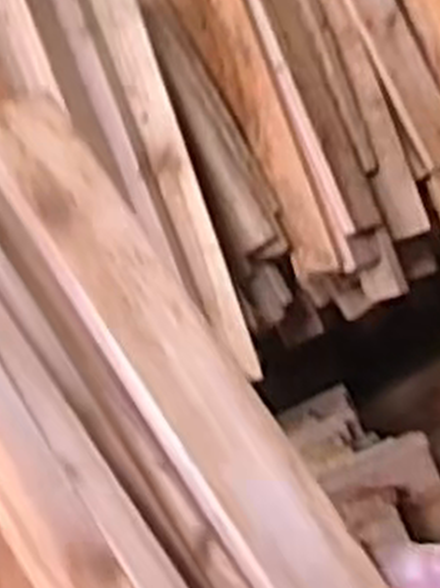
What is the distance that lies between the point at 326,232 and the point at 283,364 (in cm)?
38.7

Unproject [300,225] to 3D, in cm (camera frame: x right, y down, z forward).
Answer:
(9.8, -8.4, 131.8)

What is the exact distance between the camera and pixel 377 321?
177.8cm

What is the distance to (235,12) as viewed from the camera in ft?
4.294

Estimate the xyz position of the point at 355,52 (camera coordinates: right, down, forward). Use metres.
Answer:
(0.172, -0.306, 1.361)

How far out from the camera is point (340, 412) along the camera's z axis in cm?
149.1

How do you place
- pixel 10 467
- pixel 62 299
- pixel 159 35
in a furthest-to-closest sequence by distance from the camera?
pixel 159 35 → pixel 62 299 → pixel 10 467

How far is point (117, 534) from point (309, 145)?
88.4 centimetres

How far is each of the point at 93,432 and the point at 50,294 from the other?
82 mm

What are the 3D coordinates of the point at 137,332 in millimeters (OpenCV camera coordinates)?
(-42, 19, 553)

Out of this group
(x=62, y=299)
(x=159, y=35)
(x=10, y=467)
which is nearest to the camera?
(x=10, y=467)

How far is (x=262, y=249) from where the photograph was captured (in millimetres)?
1276

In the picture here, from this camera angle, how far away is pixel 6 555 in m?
0.522

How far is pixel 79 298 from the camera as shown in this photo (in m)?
0.562

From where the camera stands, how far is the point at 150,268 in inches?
22.90

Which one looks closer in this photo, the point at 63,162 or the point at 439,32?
the point at 63,162

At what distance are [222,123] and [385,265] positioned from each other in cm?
26.9

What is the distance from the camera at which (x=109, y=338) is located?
557 mm

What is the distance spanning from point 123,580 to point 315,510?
0.349ft

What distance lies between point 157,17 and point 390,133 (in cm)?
32.8

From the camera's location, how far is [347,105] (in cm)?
134.9

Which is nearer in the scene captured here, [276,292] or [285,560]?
[285,560]
